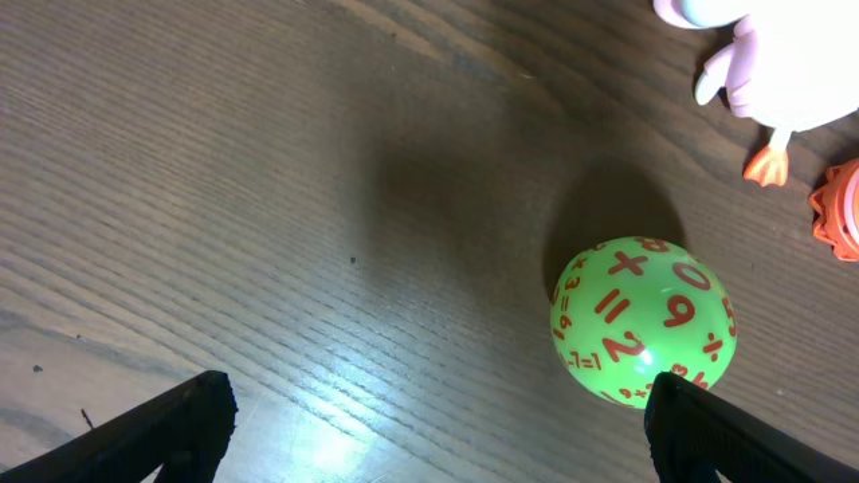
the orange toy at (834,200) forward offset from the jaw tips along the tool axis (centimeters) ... 11
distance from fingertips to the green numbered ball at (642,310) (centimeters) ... 9
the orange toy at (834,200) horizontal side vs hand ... right
